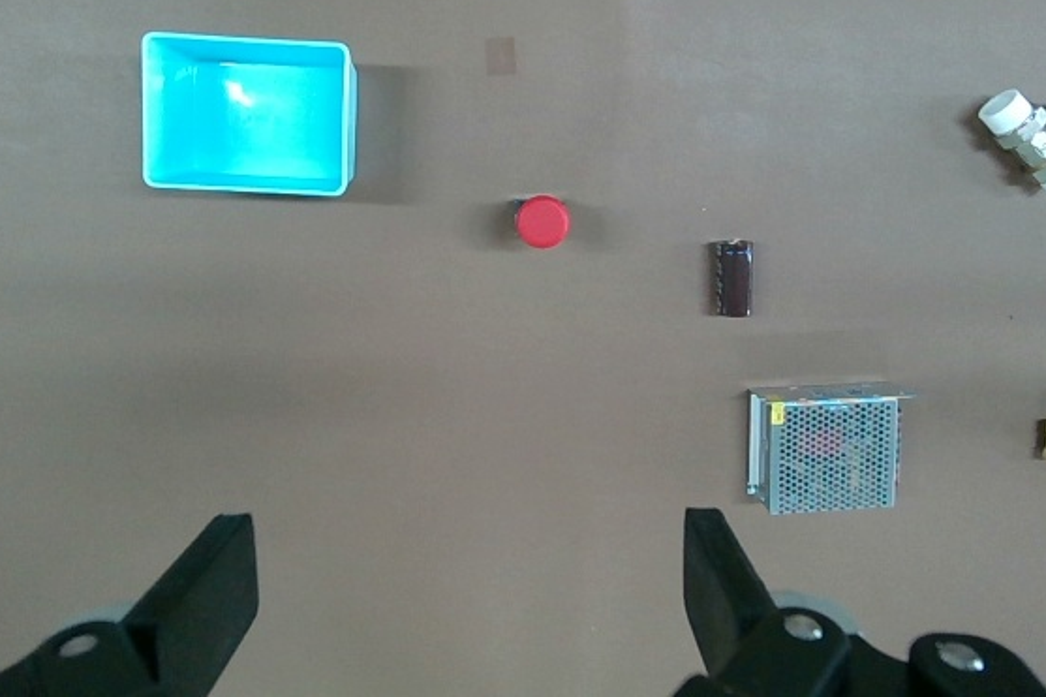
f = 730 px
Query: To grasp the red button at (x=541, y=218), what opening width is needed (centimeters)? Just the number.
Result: 3.8
